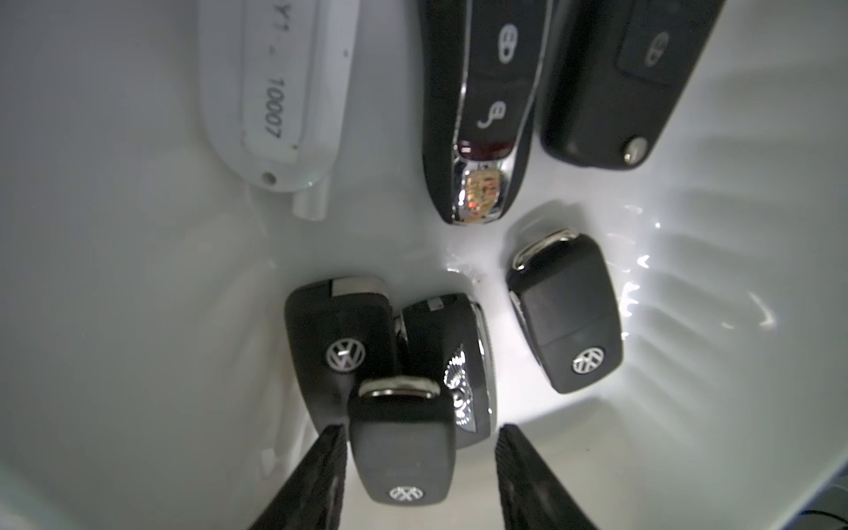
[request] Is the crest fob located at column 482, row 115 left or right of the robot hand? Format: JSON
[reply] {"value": "right"}
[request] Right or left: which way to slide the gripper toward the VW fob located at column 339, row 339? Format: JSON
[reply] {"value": "left"}
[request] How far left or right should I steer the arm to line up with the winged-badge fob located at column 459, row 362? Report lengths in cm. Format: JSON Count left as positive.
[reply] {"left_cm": -1.4}
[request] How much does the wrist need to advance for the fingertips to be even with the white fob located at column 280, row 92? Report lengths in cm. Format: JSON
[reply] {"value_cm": 1.5}
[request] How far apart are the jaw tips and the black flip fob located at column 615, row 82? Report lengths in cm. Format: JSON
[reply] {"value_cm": 10.8}
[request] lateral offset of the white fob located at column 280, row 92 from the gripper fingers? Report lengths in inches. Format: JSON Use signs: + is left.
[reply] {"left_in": 1.2}
